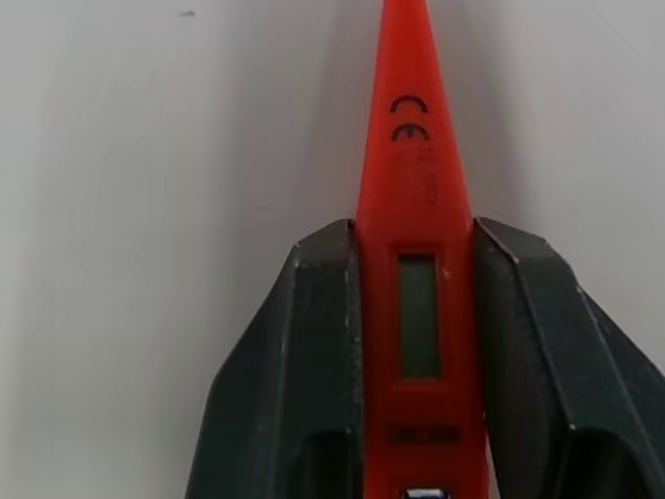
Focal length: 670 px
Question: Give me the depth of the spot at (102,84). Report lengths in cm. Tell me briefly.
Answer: The distance between the lens and the spot at (102,84) is 10.4 centimetres.

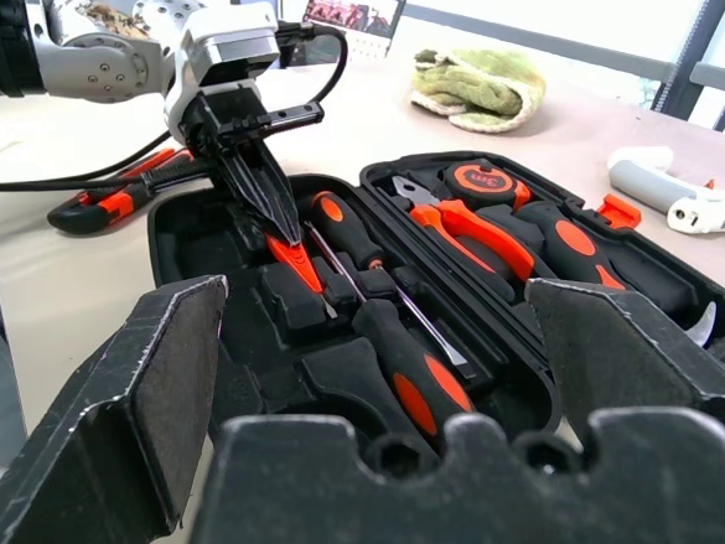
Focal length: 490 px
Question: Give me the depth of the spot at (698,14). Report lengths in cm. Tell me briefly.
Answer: The distance between the lens and the spot at (698,14) is 70.0 centimetres.

